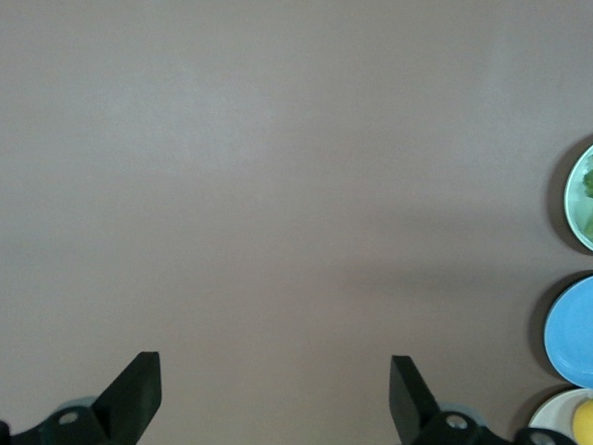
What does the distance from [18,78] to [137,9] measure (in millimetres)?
214

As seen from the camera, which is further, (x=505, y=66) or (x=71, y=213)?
(x=71, y=213)

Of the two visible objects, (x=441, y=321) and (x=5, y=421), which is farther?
(x=5, y=421)

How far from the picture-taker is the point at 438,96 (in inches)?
23.03

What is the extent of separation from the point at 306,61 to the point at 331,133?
0.11 metres

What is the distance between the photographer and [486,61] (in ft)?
1.89

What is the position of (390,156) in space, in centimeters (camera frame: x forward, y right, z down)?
(60.0, 14.5, -10.1)

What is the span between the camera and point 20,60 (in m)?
0.60

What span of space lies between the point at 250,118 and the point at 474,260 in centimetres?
41.8

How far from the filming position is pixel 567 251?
612 mm

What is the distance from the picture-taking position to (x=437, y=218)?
61.1cm

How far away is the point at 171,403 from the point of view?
0.67 m

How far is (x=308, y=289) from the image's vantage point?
63.5cm

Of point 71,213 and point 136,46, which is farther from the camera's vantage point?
point 71,213

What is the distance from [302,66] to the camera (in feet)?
1.92

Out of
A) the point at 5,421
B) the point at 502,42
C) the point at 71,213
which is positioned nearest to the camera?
the point at 502,42

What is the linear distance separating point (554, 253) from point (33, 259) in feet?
2.77

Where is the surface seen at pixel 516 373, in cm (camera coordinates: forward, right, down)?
(64.3, 36.9, 25.4)

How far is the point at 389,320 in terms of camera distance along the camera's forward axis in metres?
0.64

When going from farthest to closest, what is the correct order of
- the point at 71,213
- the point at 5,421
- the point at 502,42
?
the point at 5,421
the point at 71,213
the point at 502,42

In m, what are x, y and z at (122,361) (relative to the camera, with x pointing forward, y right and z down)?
(0.665, -0.298, 0.238)

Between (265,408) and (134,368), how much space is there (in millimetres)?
598

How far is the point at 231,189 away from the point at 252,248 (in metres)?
0.10
